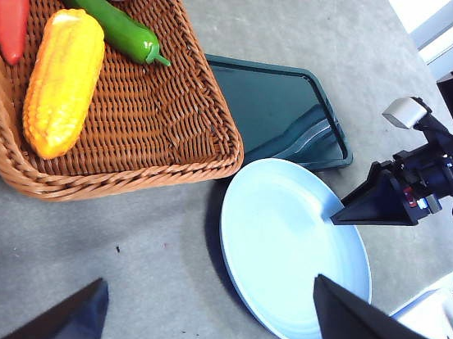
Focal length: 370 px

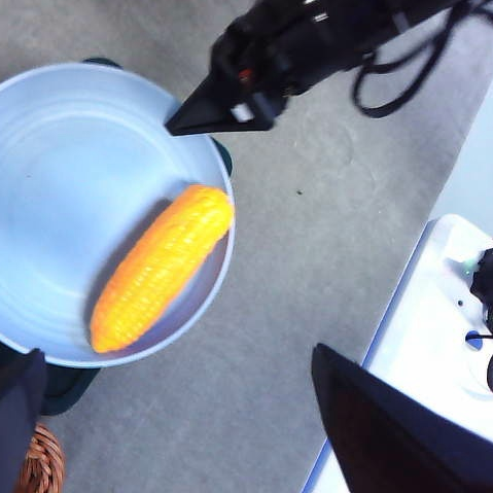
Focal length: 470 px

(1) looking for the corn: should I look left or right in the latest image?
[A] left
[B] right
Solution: A
